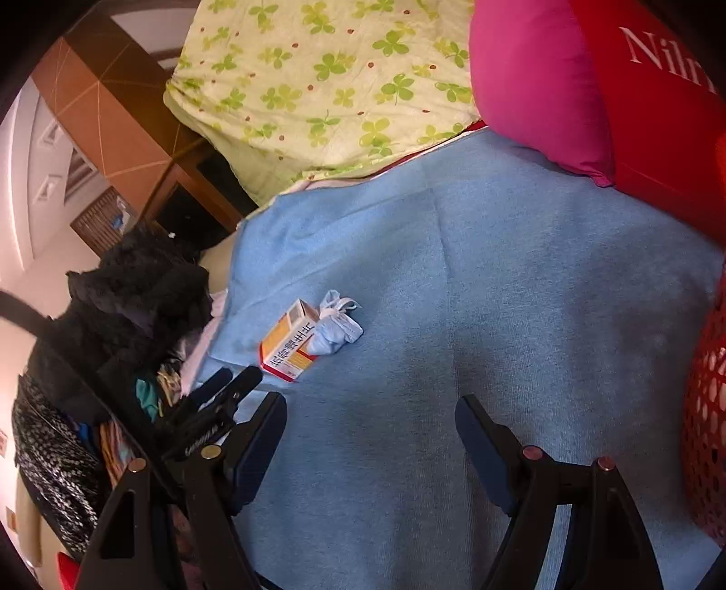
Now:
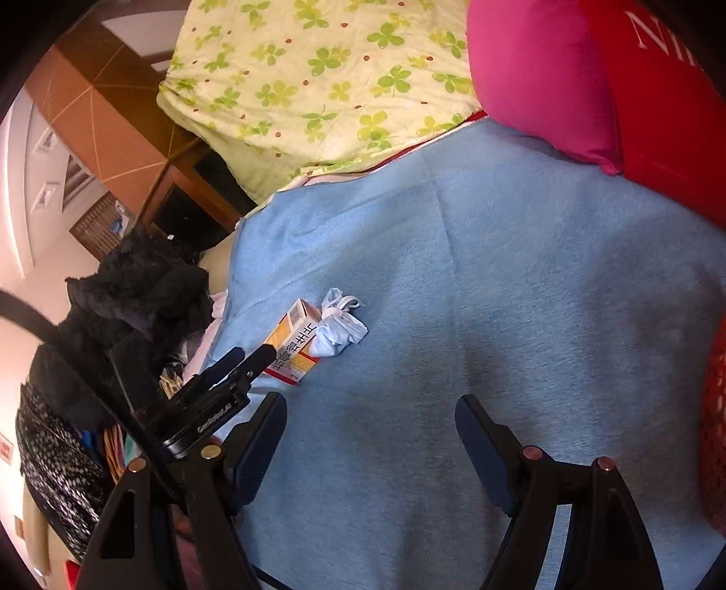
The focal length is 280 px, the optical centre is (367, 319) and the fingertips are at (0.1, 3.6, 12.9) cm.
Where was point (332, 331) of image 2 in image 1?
[329, 330]
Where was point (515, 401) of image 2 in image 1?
[500, 399]
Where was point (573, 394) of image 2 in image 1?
[554, 393]
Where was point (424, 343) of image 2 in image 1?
[417, 344]
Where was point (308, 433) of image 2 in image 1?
[305, 428]
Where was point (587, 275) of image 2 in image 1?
[573, 282]
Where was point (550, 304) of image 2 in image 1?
[536, 309]
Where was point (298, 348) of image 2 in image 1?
[296, 346]
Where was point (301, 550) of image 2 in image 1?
[294, 541]
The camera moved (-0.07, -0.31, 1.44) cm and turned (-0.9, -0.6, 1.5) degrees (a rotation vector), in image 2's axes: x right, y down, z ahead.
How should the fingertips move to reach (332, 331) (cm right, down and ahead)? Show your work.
Same point in image 1: (329, 330)
Lens distortion: small
Corrected for the turn = (329, 330) rotated by (0.9, 0.6, -1.5) degrees = (332, 327)
Shift in y = 327 − 331 = -4 px, too small to triangulate
Depth by eye ≈ 25.5 cm
Right of the camera = (x − centre x) × depth ÷ focal length = (332 − 367) × 25.5 ÷ 280 = -3.2 cm
Down from the camera = (y − centre y) × depth ÷ focal length = (331 − 319) × 25.5 ÷ 280 = 1.1 cm
Offset = (right, down, depth) − fingertips = (-3.2, 1.1, 25.5) − (0.1, 3.6, 12.9) = (-3.3, -2.5, 12.6) cm
Would the fingertips close on that exact spot? no
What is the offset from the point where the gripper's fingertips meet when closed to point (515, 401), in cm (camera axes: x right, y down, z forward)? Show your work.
Same point in image 1: (500, 399)
Lens distortion: too large to triangulate
Depth by eye ≈ 15.2 cm
Right of the camera ≈ 9.3 cm
Down from the camera ≈ 5.1 cm
Offset = (right, down, depth) − fingertips = (9.3, 5.1, 15.2) − (0.1, 3.6, 12.9) = (9.2, 1.5, 2.3) cm
Would the fingertips close on that exact spot? no
